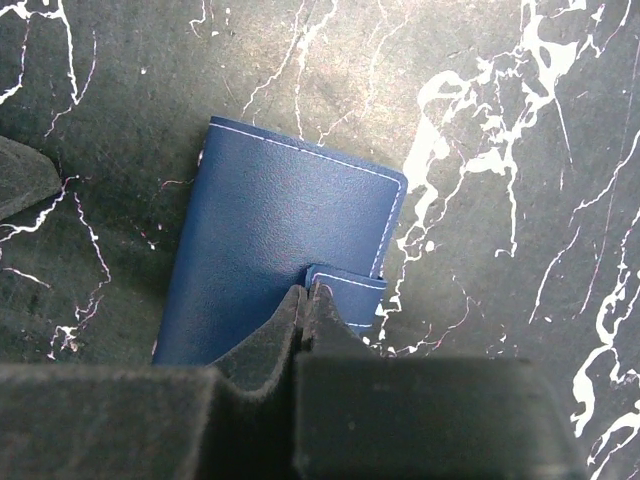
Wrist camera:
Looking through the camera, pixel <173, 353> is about 6.3 in away.
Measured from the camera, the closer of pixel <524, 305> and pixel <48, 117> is pixel <48, 117>.
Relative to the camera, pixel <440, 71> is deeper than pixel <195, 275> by 0.9 in.
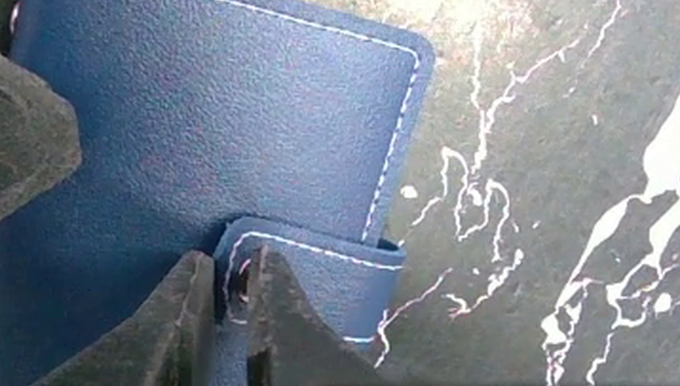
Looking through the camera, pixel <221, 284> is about 6.0 in away.
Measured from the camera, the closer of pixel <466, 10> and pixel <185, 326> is pixel <185, 326>.
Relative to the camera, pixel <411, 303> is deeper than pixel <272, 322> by 3.2 in.
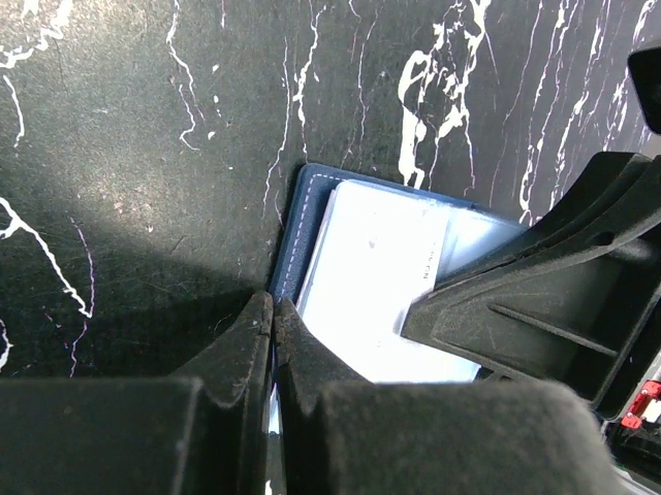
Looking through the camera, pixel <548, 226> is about 7.9 in away.
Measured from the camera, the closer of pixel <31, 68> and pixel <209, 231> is pixel <31, 68>.
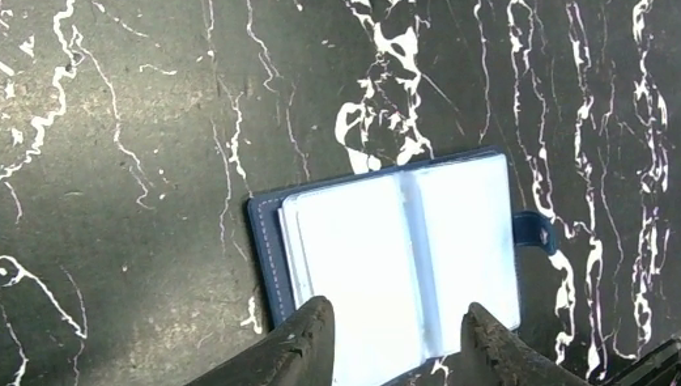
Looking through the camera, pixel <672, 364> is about 17.2 in away.
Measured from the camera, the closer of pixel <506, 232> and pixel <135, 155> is pixel <135, 155>.
